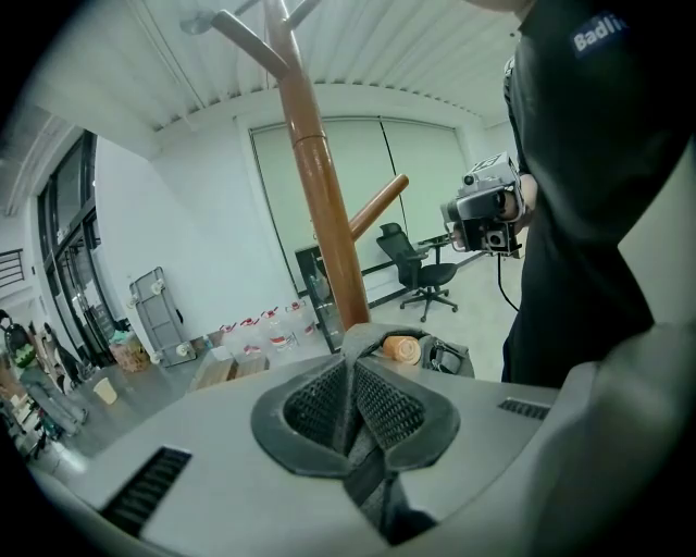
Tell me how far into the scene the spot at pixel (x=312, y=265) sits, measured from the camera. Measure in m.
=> 1.29
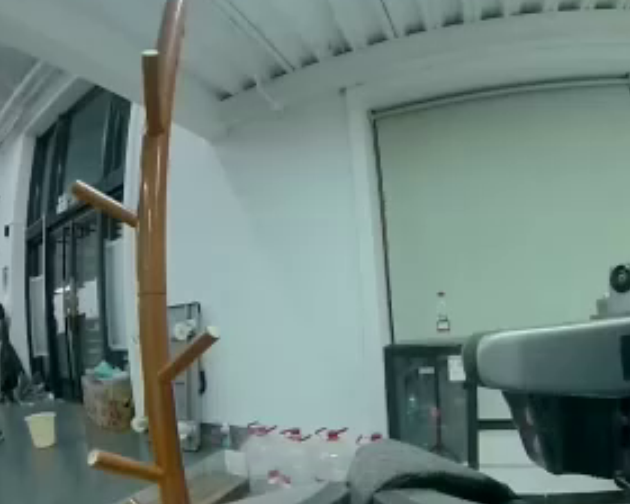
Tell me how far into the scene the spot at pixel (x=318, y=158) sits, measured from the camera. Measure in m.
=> 2.35
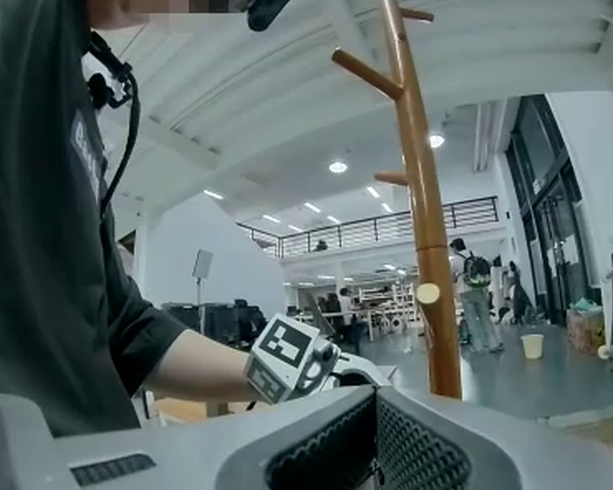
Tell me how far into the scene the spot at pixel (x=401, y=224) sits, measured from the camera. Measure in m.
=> 5.56
